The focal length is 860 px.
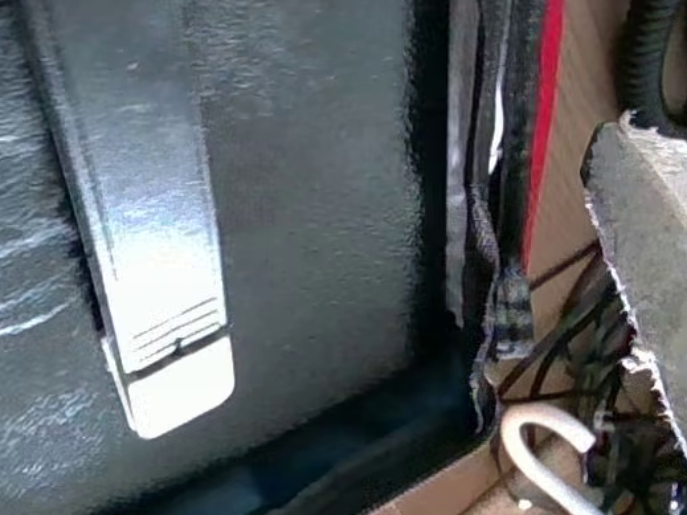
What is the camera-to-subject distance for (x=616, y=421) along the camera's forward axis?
2.117 feet

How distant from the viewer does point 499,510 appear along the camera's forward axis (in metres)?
0.685

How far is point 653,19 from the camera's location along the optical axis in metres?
0.446

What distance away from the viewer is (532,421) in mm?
583

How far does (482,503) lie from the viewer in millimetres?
665

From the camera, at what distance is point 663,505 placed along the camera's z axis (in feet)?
2.108
